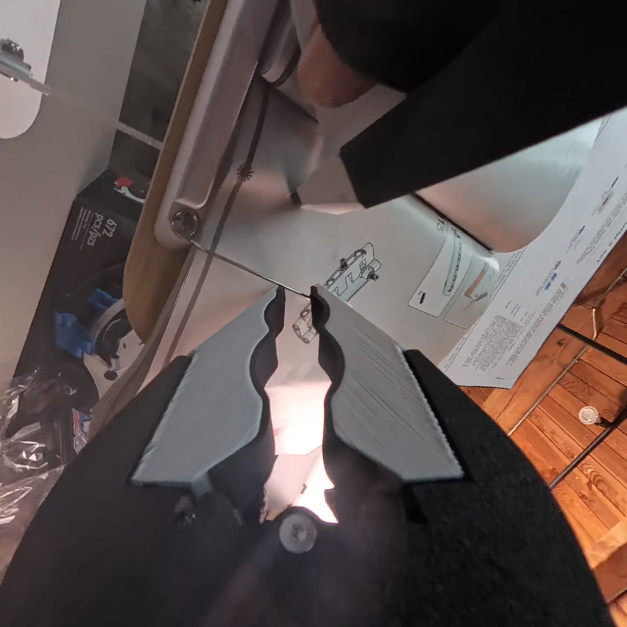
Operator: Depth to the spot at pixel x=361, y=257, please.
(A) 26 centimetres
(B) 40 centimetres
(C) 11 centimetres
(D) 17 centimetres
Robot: D
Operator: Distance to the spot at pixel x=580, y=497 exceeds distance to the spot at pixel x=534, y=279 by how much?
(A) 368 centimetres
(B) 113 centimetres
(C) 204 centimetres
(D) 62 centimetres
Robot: C
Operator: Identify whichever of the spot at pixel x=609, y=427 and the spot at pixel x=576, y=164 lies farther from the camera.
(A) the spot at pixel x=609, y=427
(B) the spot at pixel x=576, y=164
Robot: A
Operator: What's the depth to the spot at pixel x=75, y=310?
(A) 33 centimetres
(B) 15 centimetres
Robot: A
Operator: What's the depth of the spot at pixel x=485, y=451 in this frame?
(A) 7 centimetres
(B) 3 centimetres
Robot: A
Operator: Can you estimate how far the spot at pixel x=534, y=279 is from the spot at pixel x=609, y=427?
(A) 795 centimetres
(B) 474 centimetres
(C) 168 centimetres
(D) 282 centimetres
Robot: D
